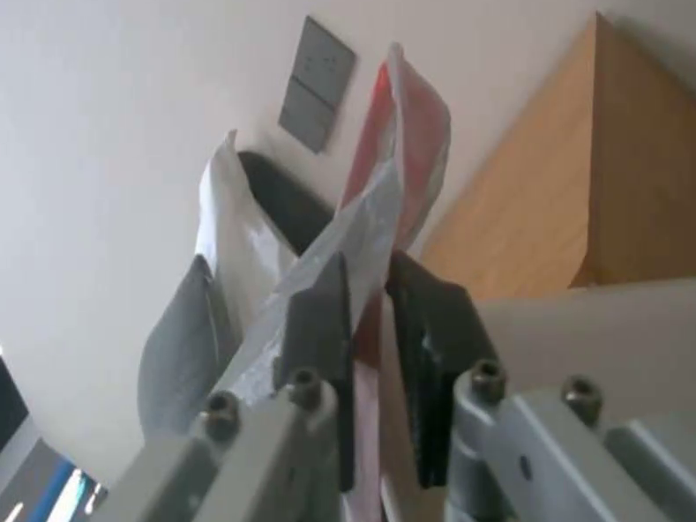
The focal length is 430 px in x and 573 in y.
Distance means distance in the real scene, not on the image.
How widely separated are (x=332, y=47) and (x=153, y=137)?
48.8 centimetres

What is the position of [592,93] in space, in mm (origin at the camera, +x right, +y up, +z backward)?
(243, 125, -438)

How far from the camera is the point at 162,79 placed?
33.16 inches

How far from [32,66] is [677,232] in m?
1.203

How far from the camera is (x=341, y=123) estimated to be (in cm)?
75.0

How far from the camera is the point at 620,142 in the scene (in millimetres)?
416

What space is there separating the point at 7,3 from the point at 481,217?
3.311ft

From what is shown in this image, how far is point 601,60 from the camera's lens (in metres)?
0.476

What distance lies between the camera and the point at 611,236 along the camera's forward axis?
0.348 m

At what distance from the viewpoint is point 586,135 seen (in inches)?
16.19

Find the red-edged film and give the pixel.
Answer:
[388,180]

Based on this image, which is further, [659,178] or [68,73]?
[68,73]

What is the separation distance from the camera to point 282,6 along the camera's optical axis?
674 mm

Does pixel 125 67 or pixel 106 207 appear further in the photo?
pixel 106 207

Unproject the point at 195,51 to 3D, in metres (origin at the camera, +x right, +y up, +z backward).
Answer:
(-0.281, 0.288, -0.781)

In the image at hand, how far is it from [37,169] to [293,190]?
0.845 metres

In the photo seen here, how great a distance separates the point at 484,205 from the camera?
0.598 m

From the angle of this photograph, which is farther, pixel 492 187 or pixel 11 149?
pixel 11 149
